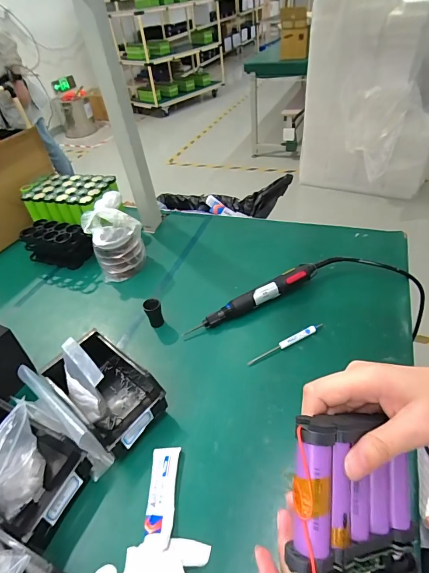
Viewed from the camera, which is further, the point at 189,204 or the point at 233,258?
the point at 189,204

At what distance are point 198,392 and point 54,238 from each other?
50.0 cm

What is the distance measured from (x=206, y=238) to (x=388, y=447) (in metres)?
0.682

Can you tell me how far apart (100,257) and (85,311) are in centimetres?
12.3

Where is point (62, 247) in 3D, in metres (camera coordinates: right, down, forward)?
(-0.353, -0.094, 0.797)

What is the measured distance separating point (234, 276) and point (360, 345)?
284 millimetres

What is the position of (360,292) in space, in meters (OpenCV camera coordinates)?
(0.282, 0.008, 0.682)

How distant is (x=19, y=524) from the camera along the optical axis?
0.459 meters

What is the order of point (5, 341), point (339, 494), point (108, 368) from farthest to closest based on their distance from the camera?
point (108, 368) → point (5, 341) → point (339, 494)

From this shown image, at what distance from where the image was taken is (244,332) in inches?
24.91

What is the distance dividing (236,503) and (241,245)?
0.528 meters

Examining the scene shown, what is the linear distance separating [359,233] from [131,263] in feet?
1.762

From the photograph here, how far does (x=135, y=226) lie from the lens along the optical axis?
2.542 feet

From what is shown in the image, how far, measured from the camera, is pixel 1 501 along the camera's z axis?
0.450 m

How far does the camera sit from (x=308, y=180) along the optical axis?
2.576 meters

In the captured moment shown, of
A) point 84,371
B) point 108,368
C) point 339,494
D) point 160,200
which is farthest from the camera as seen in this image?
point 160,200

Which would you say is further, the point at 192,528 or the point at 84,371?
the point at 84,371

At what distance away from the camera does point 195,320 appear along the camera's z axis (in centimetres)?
67.7

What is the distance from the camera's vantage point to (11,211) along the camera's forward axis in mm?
934

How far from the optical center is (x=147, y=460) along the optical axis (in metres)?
0.502

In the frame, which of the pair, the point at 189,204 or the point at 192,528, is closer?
the point at 192,528

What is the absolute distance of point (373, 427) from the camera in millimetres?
252

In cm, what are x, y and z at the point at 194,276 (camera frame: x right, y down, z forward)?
(-4.6, -2.6, 79.4)
